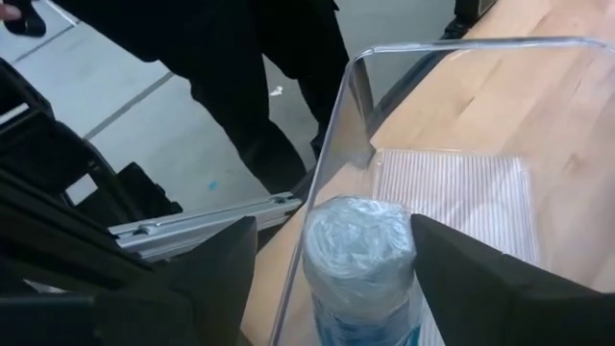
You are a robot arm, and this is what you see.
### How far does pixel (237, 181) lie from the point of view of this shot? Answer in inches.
Maybe 56.8 in.

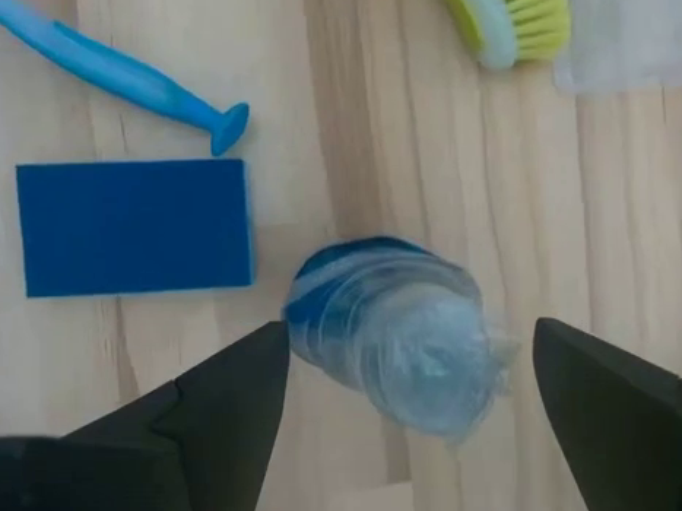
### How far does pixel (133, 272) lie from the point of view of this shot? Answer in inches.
Maybe 9.2 in.

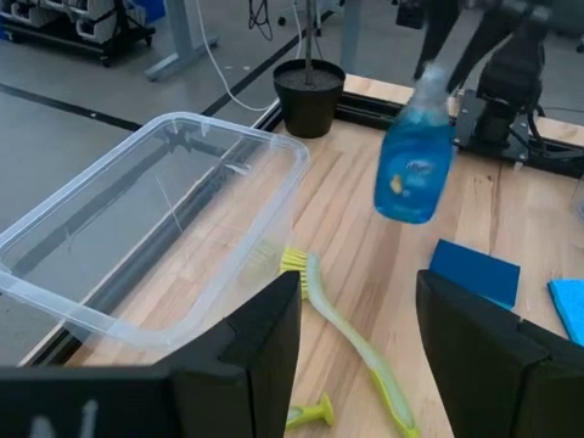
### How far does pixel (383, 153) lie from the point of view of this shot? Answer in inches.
Maybe 16.1 in.

